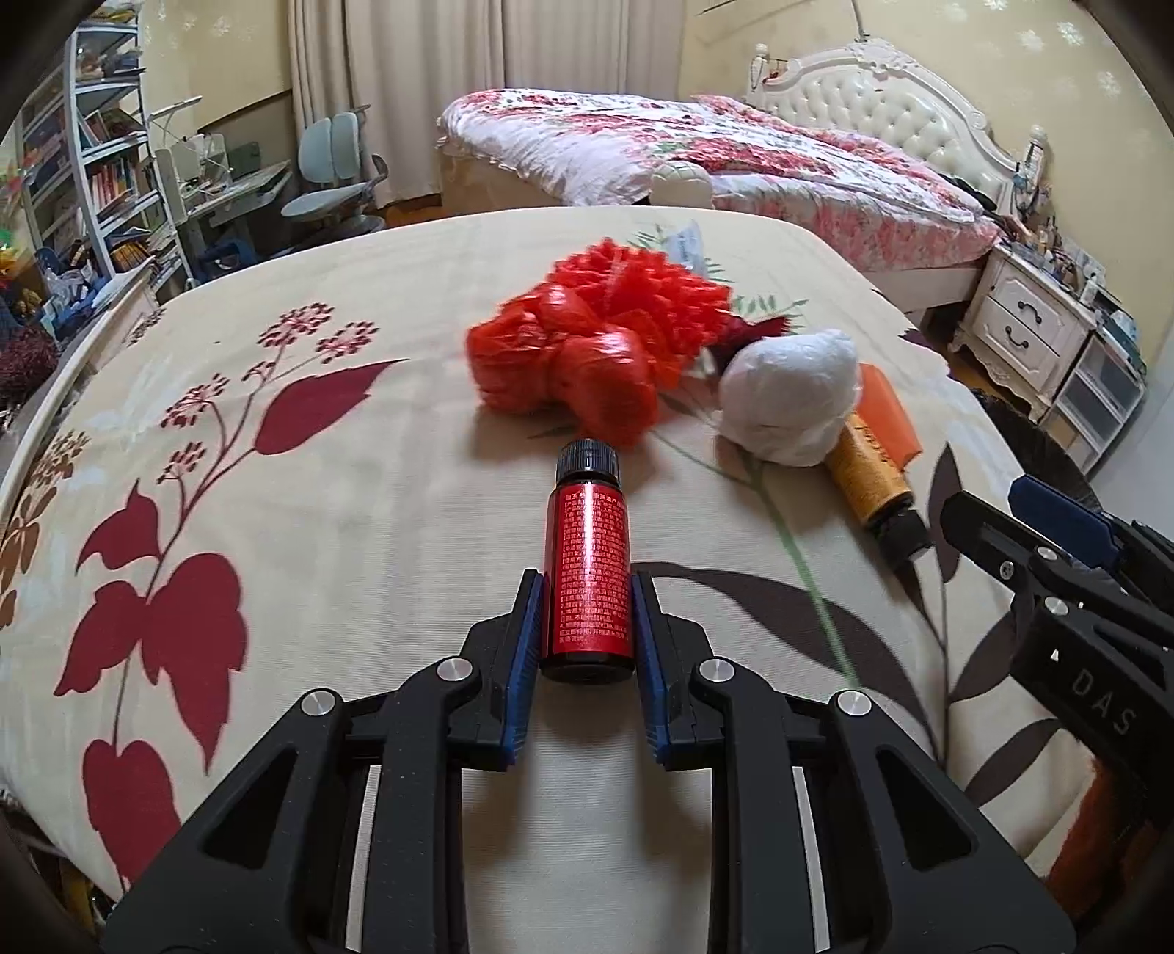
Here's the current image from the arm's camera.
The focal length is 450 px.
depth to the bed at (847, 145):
131.9 centimeters
